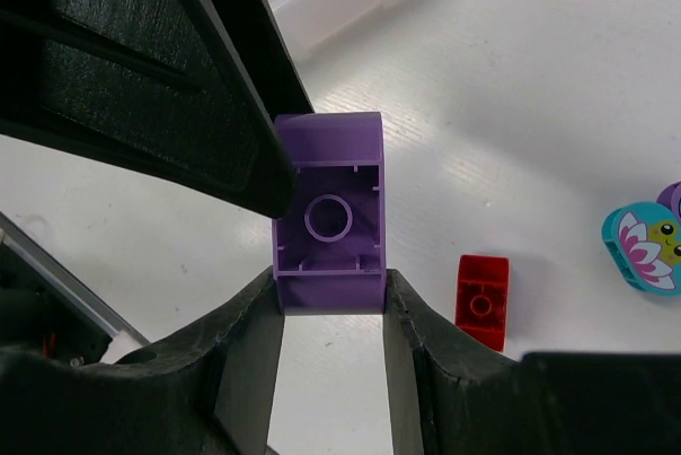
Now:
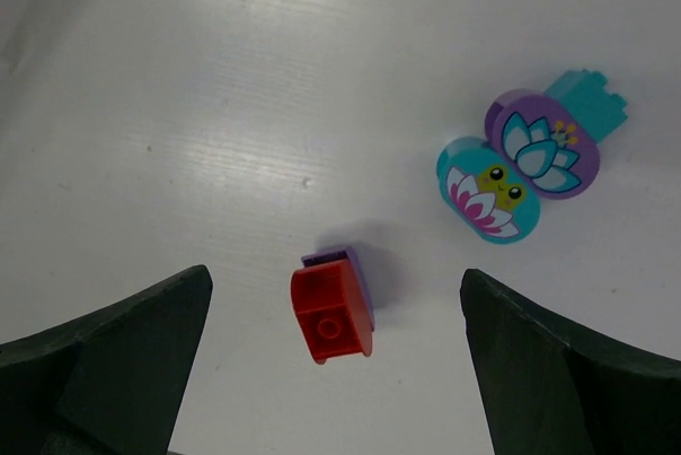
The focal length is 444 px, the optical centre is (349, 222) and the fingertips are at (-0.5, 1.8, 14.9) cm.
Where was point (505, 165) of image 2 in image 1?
[677, 224]
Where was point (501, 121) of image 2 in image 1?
out of view
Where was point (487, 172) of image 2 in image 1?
[659, 225]
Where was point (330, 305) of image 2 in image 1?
[493, 282]
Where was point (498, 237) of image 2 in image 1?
[654, 286]
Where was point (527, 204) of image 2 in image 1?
out of view
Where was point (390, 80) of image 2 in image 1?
[586, 146]
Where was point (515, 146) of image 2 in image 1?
out of view
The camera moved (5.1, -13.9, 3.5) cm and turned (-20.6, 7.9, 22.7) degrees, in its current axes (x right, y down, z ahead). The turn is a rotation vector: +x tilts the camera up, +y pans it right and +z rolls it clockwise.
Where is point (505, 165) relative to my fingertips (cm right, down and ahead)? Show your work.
Same point in image 1: (677, 224)
Lens distortion: small
Without the rotation = (677, 224) rotated by (20.6, -7.9, -22.7) degrees = (566, -54)
Parallax in y = -54 - 165 = -219 px
Pixels from centre = -54 - 222 = -276 px
Depth = (focal length * move down - pixels from centre * move ahead) / parallax = (444 * (-13.9) - (-276) * 3.5) / (-219) = (-6171.6 - (-966)) / (-219) = -5205.6 / (-219) = 23.8 cm
Right of the camera = (x - centre x) * depth / focal length = (505 - 349) * 23.8 / 444 = 8.4 cm
Down from the camera = (y - centre y) * depth / focal length = (165 - 222) * 23.8 / 444 = -3.1 cm
Offset = (right, down, depth) - fingertips = (8.4, -3.1, 23.8) - (-0.5, 1.8, 14.9) = (8.9, -4.9, 8.9) cm
If I closed now, would that point be between the fingertips? no
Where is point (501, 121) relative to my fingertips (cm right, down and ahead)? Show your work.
Same point in image 1: out of view, so can't triangulate
Depth by eye ≈ 22.8 cm
Right of the camera = (x - centre x) * depth / focal length = (501 - 349) * 22.8 / 444 = 7.8 cm
Down from the camera = (y - centre y) * depth / focal length = (121 - 222) * 22.8 / 444 = -5.2 cm
Offset = (right, down, depth) - fingertips = (7.8, -5.2, 22.8) - (-0.5, 1.8, 14.9) = (8.3, -7.0, 7.9) cm
If I closed now, would that point be between the fingertips? no
